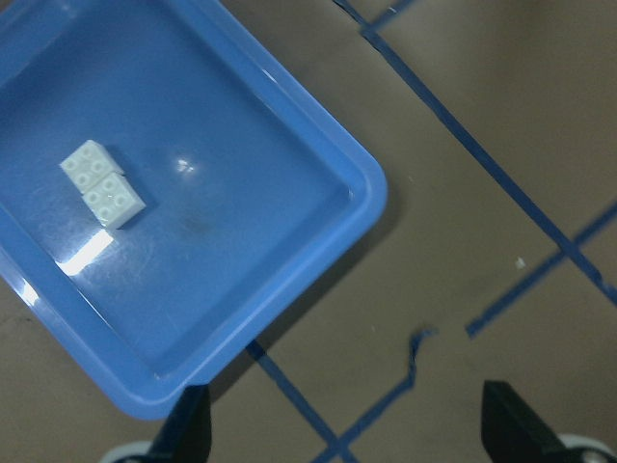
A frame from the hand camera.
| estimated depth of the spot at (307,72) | 37.4 cm |
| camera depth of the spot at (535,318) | 34.5 cm |
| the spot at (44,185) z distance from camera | 37.8 cm |
